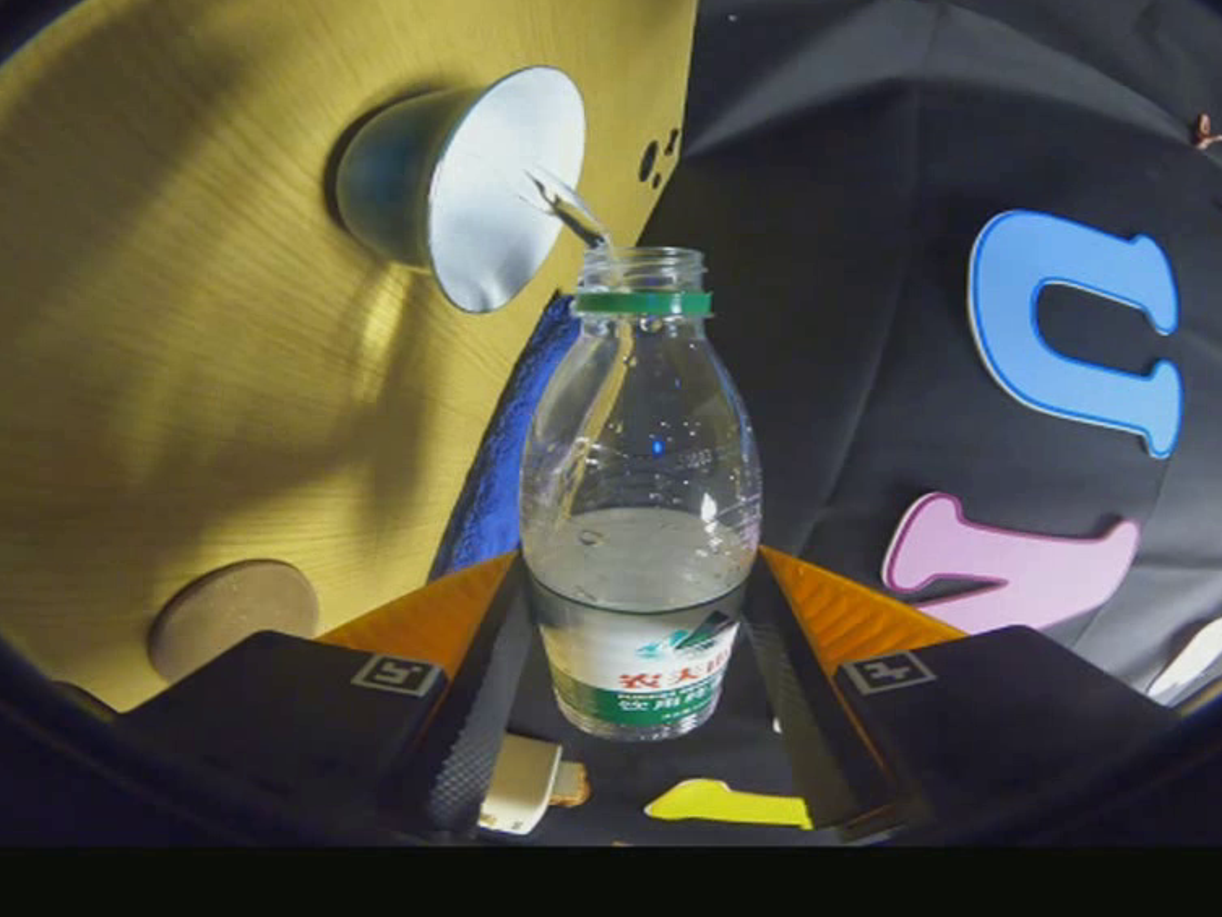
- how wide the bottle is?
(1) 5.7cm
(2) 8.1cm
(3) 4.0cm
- 1
